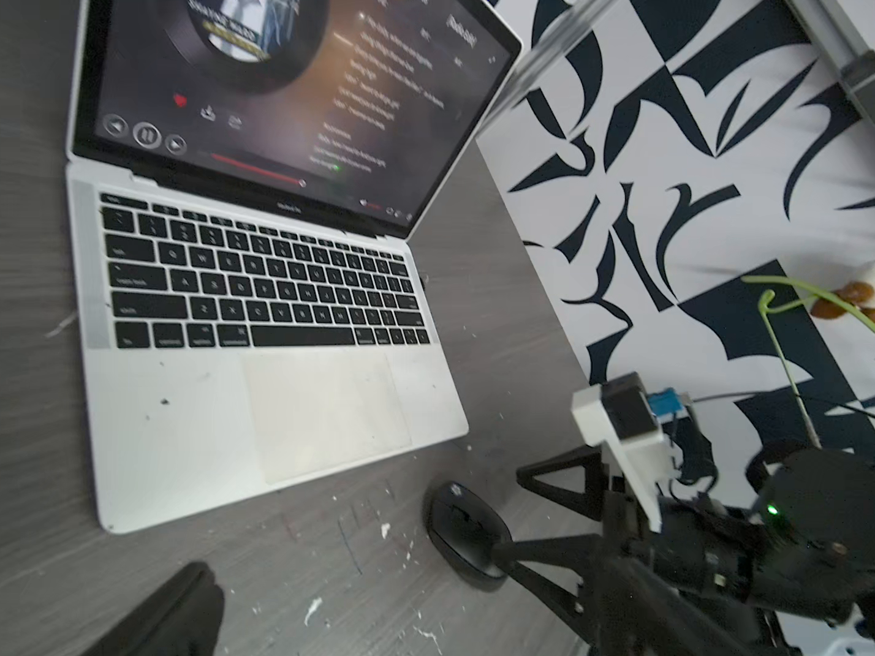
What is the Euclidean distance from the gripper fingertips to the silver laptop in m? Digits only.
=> 0.302
